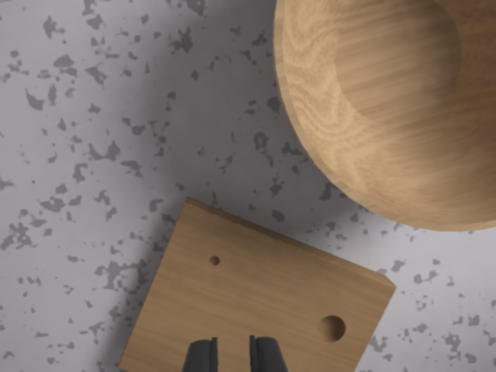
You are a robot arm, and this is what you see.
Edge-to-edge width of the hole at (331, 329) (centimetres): 1.5 cm
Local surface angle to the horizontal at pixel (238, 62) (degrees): 0 degrees
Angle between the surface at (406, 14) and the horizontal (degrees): 0 degrees
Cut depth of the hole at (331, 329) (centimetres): 0.7 cm
